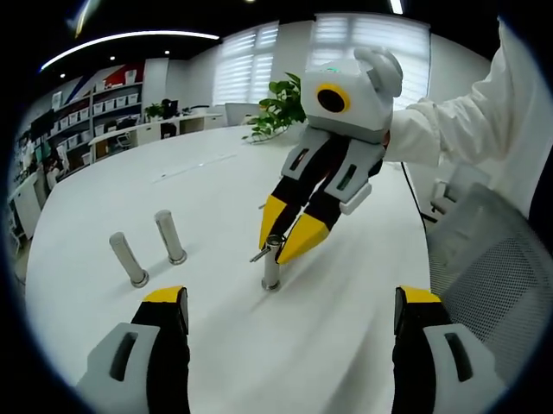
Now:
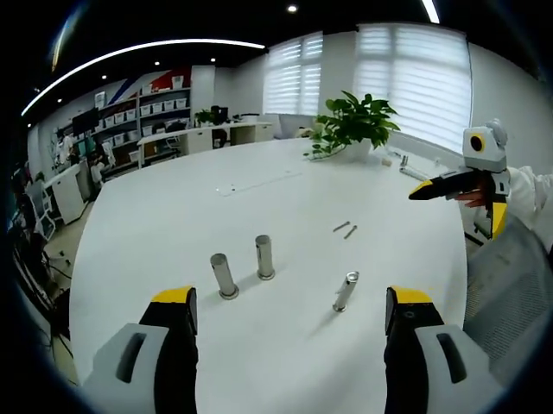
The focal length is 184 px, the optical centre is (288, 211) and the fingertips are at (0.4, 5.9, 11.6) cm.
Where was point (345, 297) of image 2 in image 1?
[273, 270]
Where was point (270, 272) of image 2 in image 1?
[181, 256]
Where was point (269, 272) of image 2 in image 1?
[178, 256]
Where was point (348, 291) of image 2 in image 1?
[272, 261]
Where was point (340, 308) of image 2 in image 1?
[271, 286]
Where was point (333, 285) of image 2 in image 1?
[249, 255]
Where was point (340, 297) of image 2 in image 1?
[267, 271]
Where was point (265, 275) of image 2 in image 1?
[175, 259]
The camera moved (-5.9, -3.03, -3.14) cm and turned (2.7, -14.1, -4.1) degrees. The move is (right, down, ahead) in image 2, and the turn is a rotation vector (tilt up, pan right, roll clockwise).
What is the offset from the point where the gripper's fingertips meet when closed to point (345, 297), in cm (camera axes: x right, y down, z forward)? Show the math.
Same point in image 1: (273, 270)
Lens distortion: too large to triangulate
Depth: about 18.4 cm
Right of the camera: about 6.4 cm
Down from the camera: about 9.8 cm
Offset = (right, down, depth) - fingertips = (6.4, 9.8, 18.4) - (0.4, 5.9, 11.6) = (6.0, 3.9, 6.8) cm
Between the fingers? no
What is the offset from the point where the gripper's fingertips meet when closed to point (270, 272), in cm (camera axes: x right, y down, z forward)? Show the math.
Same point in image 1: (181, 256)
Lens distortion: too large to triangulate
Depth: about 24.2 cm
Right of the camera: about -2.4 cm
Down from the camera: about 8.6 cm
Offset = (right, down, depth) - fingertips = (-2.4, 8.6, 24.2) - (0.4, 5.9, 11.6) = (-2.8, 2.7, 12.6) cm
Between the fingers? no
